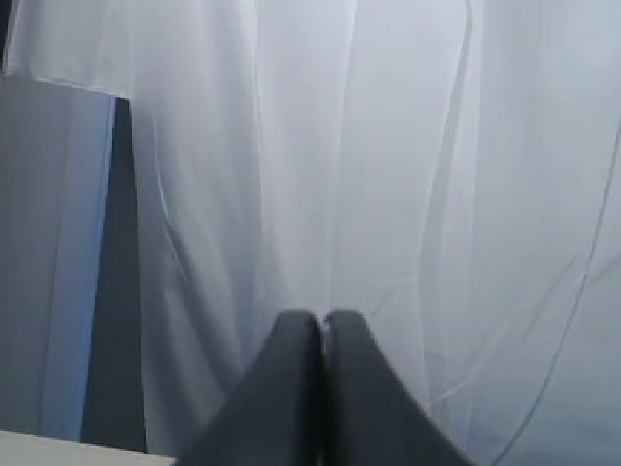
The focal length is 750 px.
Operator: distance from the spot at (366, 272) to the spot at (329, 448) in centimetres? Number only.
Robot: 74.7
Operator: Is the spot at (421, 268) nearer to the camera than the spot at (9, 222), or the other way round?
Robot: spot at (421, 268)
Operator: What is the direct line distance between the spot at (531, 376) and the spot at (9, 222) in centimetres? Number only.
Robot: 67.5
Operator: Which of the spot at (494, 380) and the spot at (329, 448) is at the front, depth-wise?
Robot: spot at (329, 448)
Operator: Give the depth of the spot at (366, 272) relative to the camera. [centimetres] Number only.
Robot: 84.4
